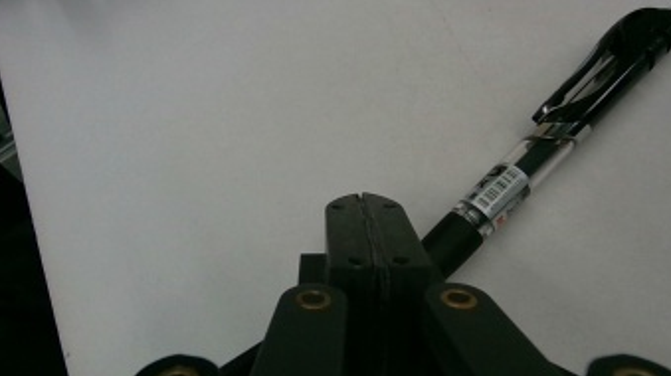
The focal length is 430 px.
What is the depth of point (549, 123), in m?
0.118
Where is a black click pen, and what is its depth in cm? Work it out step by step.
Pixel: (644, 36)
Edge pixels: (540, 109), (576, 143)
Apparent span = √((576 − 540)² + (143 − 109)²) = 50 px
Physical span ≈ 1.4 cm
Depth = focal length × physical span / apparent span = 430 × 1.4 / 50 = 12.0 cm
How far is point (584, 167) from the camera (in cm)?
11.7
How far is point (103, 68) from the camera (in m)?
0.192
